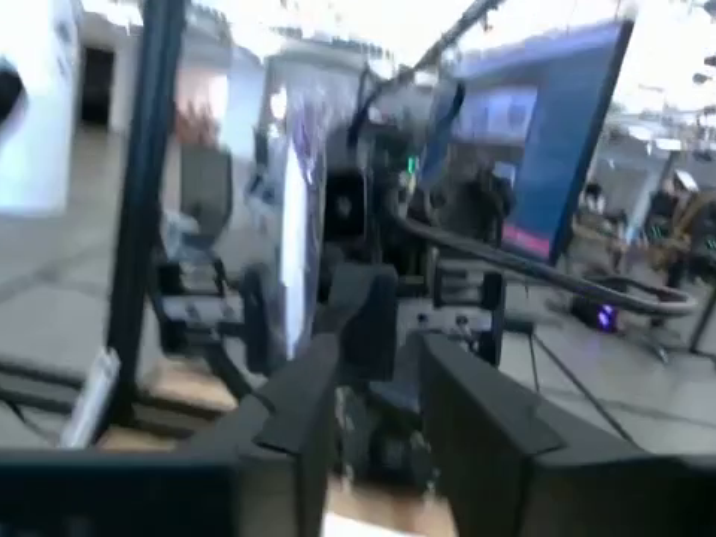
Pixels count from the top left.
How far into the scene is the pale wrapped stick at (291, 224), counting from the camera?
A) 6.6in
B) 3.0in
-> A) 6.6in
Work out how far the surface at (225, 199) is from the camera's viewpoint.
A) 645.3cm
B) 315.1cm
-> B) 315.1cm
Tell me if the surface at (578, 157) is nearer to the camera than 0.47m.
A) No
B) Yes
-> A) No
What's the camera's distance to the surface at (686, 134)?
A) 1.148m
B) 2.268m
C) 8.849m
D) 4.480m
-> D) 4.480m
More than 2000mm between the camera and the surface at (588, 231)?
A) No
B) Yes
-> B) Yes
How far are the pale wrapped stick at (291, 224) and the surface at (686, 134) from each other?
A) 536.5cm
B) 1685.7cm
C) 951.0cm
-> A) 536.5cm
